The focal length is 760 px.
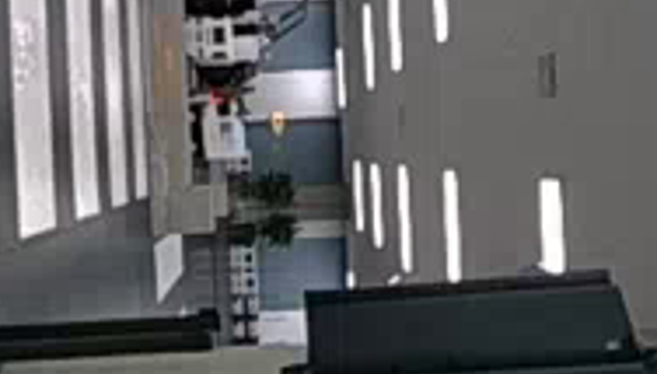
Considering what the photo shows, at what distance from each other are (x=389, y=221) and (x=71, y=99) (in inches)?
232.86

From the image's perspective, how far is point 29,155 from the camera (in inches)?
126.89

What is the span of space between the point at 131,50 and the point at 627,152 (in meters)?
3.727

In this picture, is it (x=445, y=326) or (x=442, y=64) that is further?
(x=442, y=64)

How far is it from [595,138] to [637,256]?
2.059 ft

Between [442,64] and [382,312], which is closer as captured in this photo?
[382,312]

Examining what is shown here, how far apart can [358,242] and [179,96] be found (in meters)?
5.511

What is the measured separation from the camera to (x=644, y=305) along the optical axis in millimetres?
3402

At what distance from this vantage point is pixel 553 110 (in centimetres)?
424.5

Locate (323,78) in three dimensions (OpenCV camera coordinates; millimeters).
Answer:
(-113, -1774, 12287)

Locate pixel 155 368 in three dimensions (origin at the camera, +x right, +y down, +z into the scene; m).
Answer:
(-0.561, 0.584, 2.423)

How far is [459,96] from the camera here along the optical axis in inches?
240.16

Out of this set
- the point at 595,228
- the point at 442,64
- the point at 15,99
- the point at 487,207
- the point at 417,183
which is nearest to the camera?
the point at 15,99

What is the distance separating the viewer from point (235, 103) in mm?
9613

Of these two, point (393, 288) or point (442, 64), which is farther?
point (442, 64)

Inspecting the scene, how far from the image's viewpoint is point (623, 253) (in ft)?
11.666

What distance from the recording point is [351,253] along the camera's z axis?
12.232 meters

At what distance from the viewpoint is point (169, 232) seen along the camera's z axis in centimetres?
674.4

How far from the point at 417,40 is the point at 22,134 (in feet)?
16.522

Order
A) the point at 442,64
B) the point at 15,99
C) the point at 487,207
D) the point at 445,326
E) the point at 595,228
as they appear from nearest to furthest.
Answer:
the point at 445,326
the point at 15,99
the point at 595,228
the point at 487,207
the point at 442,64

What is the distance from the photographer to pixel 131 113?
5585mm

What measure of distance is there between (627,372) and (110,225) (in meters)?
3.650

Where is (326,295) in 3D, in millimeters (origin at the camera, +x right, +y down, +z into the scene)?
(-9, 237, 1693)
